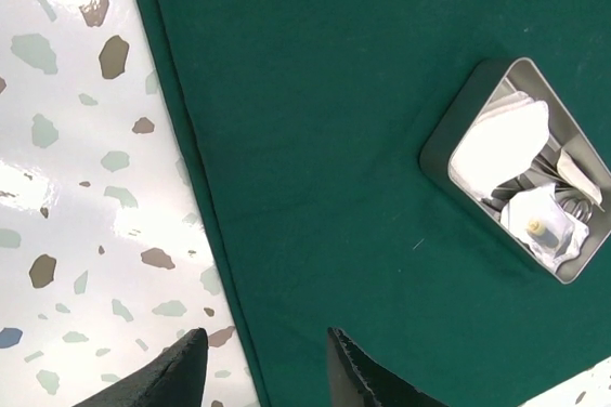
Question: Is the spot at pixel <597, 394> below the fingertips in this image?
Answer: Yes.

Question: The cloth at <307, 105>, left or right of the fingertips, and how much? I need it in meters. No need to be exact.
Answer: Right: 0.02 meters.

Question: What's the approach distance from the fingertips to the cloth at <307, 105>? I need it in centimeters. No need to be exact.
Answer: 15 centimeters.

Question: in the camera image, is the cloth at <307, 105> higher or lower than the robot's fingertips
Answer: Higher.

